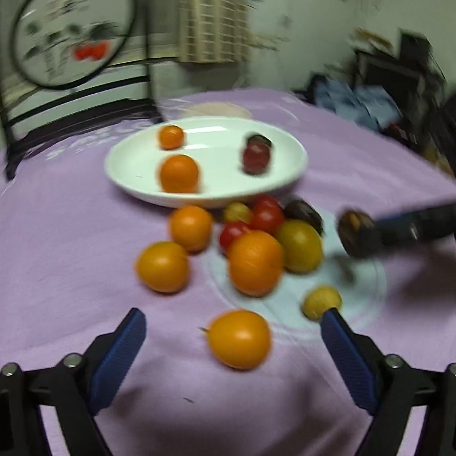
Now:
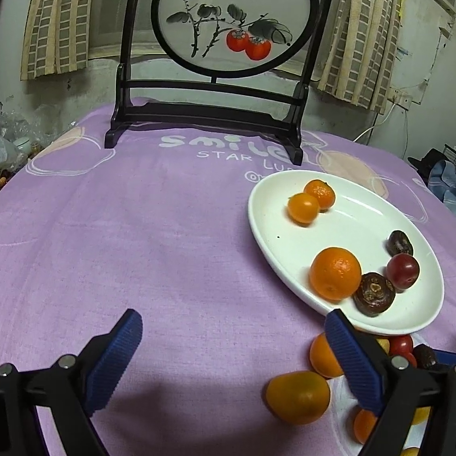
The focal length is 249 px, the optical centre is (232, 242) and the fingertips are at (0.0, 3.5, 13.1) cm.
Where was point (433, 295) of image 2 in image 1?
[295, 164]
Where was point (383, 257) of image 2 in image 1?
[239, 159]
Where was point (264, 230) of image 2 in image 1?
[125, 176]
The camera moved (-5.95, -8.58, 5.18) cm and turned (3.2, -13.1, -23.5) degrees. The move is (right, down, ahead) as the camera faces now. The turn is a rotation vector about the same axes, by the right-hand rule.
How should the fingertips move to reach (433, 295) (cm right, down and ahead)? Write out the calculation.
Same point in image 1: (295, 164)
Lens distortion: too large to triangulate
Estimated depth: about 20.5 cm
Right of the camera: about 22.4 cm
Down from the camera: about 6.0 cm
Offset = (right, down, depth) - fingertips = (22.4, 6.0, 20.5) - (0.0, 3.5, 13.1) = (22.4, 2.5, 7.4) cm
Would closing now pinch that exact spot? no
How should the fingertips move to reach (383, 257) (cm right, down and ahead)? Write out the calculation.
Same point in image 1: (239, 159)
Lens distortion: too large to triangulate
Estimated depth: about 26.9 cm
Right of the camera: about 18.8 cm
Down from the camera: about 1.9 cm
Offset = (right, down, depth) - fingertips = (18.8, 1.9, 26.9) - (0.0, 3.5, 13.1) = (18.8, -1.6, 13.8) cm
Would closing now pinch that exact spot? no
